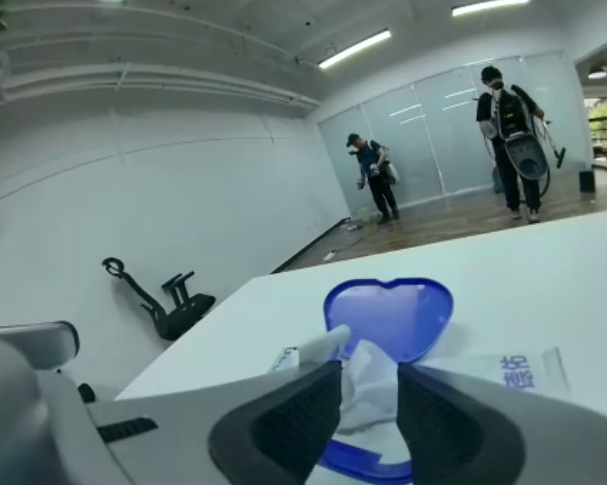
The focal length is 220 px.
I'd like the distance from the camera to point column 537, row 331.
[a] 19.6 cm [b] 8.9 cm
[b]

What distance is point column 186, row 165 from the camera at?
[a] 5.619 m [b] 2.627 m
[b]

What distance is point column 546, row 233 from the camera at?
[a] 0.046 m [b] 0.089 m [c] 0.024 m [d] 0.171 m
[d]

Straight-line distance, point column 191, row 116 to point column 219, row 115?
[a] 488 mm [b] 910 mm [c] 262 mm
[a]

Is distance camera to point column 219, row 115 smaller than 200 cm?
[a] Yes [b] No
[b]

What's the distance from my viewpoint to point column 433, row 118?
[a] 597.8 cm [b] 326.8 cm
[b]

